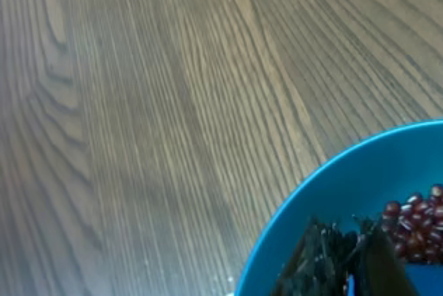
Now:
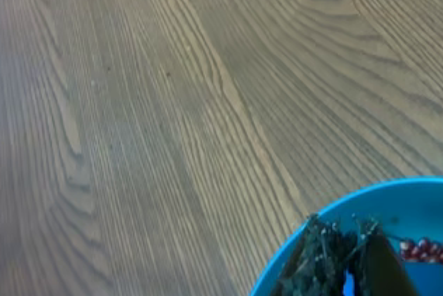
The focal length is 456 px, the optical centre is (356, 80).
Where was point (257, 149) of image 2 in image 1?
[266, 66]
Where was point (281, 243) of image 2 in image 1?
[284, 169]
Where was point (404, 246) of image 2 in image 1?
[436, 192]
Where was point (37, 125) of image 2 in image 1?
[15, 5]
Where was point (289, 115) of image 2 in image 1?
[307, 34]
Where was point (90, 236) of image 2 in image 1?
[70, 133]
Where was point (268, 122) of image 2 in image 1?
[282, 39]
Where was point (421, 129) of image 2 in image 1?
out of view
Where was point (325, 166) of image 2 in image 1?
[342, 94]
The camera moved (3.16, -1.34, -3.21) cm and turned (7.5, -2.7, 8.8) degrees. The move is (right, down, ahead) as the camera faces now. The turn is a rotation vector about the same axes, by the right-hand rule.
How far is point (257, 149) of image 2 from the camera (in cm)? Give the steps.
Same point in image 1: (266, 66)
Lens distortion: small
Corrected for the turn = (266, 66) rotated by (-7.5, 2.7, -8.8) degrees = (291, 138)
Disparity in x = 291 - 257 = 34 px
Pixels from centre = 291 - 356 = -65 px
Depth = (focal length × move right - pixels from centre × move ahead) / disparity = (456 × 3.16 - (-65) × (-3.21)) / 34 = (1440.96 - 208.65) / 34 = 1232.31 / 34 = 36.2 cm
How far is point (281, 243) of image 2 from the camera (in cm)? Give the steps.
Same point in image 1: (284, 169)
Lens distortion: small
Corrected for the turn = (284, 169) rotated by (-7.5, 2.7, -8.8) degrees = (323, 241)
Disparity in x = 323 - 281 = 42 px
Pixels from centre = 323 - 356 = -33 px
Depth = (focal length × move right - pixels from centre × move ahead) / disparity = (456 × 3.16 - (-33) × (-3.21)) / 42 = (1440.96 - 105.93) / 42 = 1335.03 / 42 = 31.8 cm
